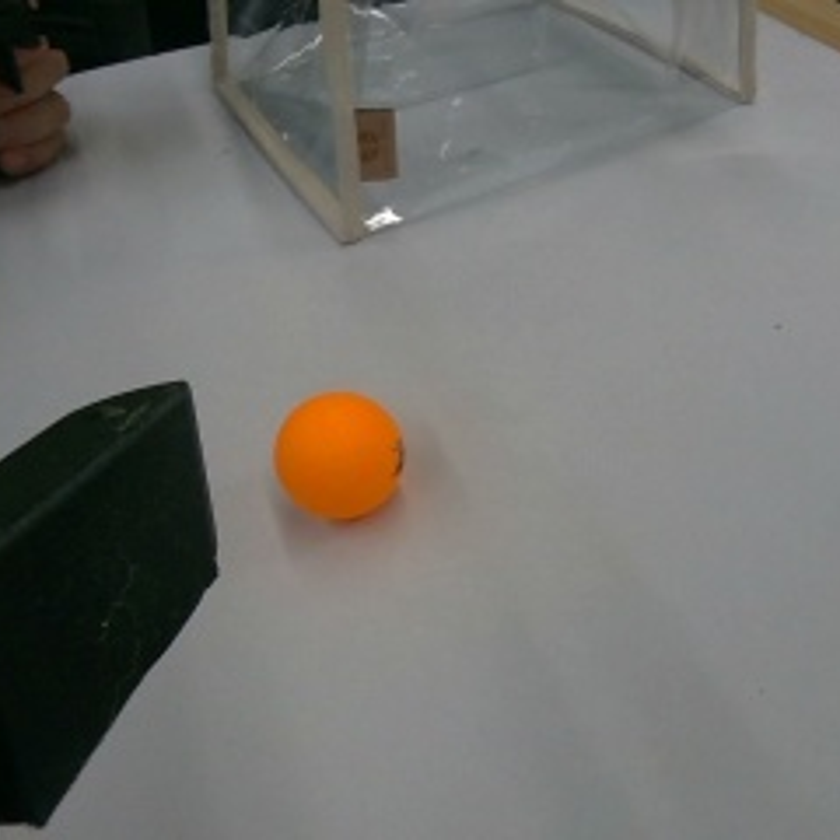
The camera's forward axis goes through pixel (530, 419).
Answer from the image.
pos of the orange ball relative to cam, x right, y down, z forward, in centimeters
-5.8, 0.7, 22.8
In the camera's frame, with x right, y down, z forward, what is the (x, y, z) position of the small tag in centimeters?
-6.7, -13.2, 33.0
